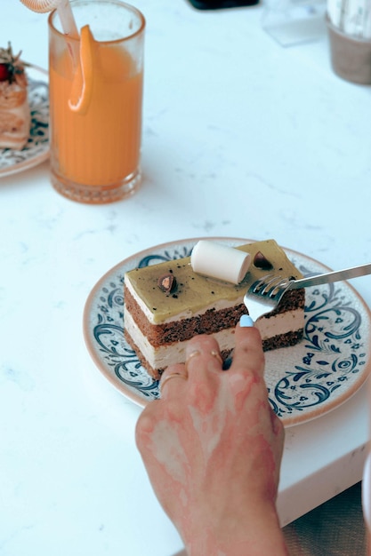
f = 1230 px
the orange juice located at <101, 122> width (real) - 6 centimeters
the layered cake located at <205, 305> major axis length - 11 centimeters
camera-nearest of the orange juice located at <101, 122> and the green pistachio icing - the green pistachio icing
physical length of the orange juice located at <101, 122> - 10 centimeters
